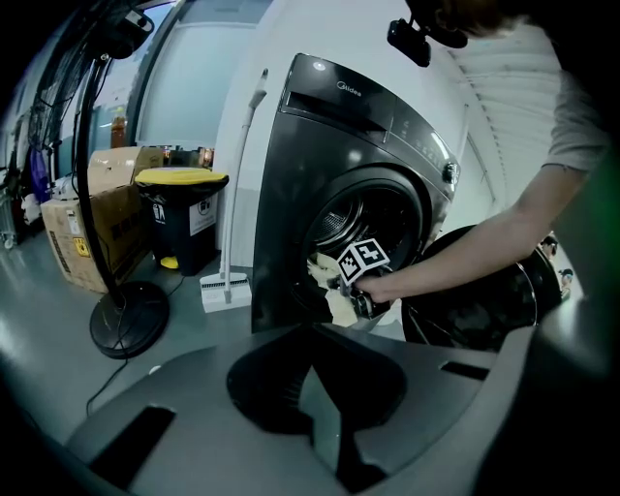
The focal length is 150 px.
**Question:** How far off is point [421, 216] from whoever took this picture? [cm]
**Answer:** around 36.9 cm

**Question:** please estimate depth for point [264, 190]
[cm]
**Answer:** around 24.0 cm

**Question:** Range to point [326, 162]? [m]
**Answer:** around 0.230 m

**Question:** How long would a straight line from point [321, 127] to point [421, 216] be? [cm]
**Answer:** around 37.8 cm

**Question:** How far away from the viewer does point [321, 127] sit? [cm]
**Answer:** around 19.9 cm

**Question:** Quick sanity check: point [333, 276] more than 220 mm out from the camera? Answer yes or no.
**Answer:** yes

